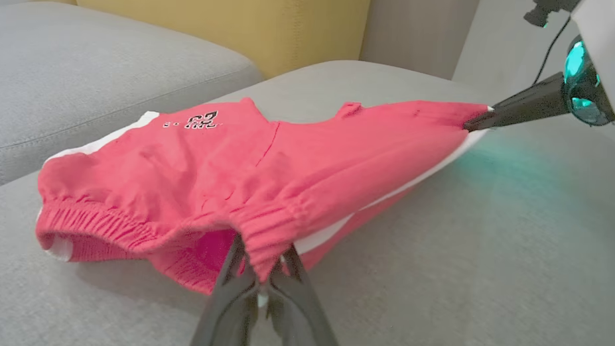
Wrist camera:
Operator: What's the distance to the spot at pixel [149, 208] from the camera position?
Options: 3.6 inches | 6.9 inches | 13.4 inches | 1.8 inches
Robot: 6.9 inches
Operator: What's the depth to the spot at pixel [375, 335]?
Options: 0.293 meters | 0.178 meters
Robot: 0.178 meters
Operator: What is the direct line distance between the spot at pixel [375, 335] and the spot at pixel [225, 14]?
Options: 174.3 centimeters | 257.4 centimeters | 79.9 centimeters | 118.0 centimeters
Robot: 79.9 centimeters
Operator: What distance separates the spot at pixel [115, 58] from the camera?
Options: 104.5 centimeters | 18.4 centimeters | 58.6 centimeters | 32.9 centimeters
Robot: 58.6 centimeters
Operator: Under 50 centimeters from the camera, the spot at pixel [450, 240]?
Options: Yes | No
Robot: Yes
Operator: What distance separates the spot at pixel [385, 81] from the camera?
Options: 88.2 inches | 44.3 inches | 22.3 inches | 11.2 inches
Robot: 22.3 inches
